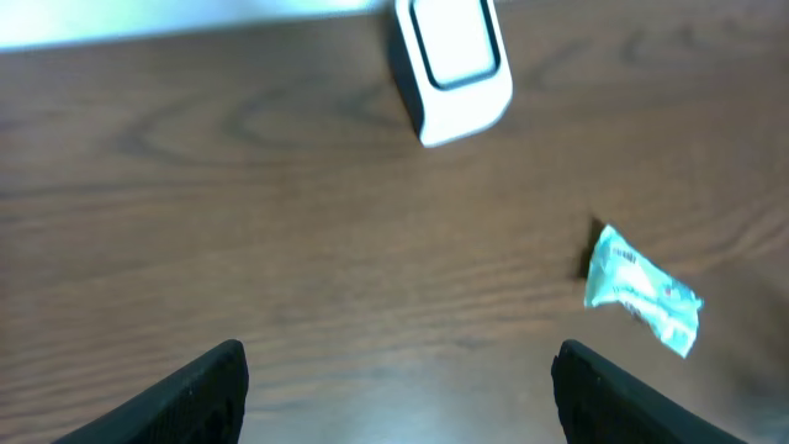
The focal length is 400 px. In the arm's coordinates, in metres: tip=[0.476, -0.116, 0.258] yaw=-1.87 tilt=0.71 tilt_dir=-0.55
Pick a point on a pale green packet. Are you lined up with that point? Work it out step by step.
Pale green packet: pixel (625, 281)
Where the gripper would land if lowered straight down: (334, 327)
Error right in the image ≈ 0.256 m
Error up in the image ≈ 0.040 m
Image right, in the arm's axes = (cos(yaw), sin(yaw)) = (cos(-1.87), sin(-1.87)) = (-0.295, -0.956)
Image up, in the arm's axes = (-sin(yaw), cos(yaw)) = (0.956, -0.295)
Move = error right × image right + error up × image up = 0.256 × (-0.295, -0.956) + 0.040 × (0.956, -0.295) = (-0.037, -0.257) m
Target = tip + move = (0.476, -0.116) + (-0.037, -0.257) = (0.439, -0.373) m
Length of the move = √((-0.037)² + (-0.257)²) = 0.260 m
Lined up (within 0.02 m)? 0.260 ≥ 0.02, so no
